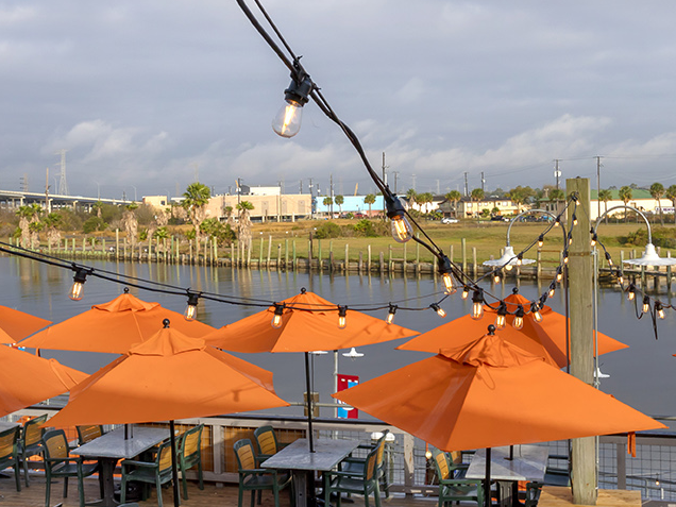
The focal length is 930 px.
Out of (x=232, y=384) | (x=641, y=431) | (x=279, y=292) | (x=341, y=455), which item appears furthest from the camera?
(x=279, y=292)

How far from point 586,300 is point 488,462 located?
7.95 feet

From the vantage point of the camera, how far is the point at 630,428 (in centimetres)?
700

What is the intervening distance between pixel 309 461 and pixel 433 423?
4210 millimetres

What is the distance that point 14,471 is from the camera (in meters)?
12.7

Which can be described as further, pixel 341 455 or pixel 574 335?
pixel 341 455

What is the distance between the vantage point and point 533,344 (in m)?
11.3

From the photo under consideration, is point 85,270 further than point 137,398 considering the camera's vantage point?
Yes

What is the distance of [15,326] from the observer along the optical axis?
13463mm

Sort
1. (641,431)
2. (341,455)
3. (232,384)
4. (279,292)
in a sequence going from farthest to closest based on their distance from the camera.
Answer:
(279,292), (341,455), (232,384), (641,431)

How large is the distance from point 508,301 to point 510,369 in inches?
140

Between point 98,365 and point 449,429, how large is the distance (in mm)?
40639

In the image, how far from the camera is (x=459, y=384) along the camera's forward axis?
7254mm

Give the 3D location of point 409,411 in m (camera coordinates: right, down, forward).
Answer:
(0.53, 1.18, 7.19)

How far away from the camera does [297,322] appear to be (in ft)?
38.7

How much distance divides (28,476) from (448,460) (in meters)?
5.88

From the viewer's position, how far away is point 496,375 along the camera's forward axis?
7227 millimetres

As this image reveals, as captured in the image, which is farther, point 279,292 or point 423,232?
point 279,292

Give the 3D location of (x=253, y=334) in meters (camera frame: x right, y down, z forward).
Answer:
(-1.08, 1.01, 11.85)

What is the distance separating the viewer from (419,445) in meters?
13.6

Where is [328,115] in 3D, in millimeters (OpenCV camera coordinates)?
(-54, -774, 5146)

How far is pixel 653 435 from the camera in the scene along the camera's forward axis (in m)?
10.6

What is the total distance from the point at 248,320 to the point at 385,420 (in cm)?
550
